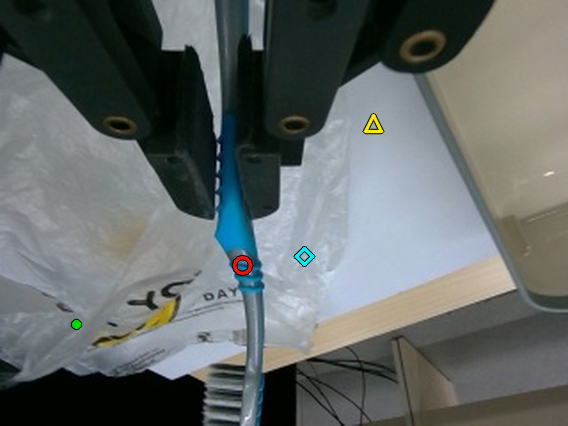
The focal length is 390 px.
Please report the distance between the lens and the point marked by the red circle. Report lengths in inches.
3.7 inches
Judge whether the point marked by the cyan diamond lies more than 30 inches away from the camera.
No
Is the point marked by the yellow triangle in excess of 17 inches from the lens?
No
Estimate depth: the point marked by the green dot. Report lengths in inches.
7.7 inches
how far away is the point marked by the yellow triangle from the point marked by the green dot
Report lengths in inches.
9.3 inches
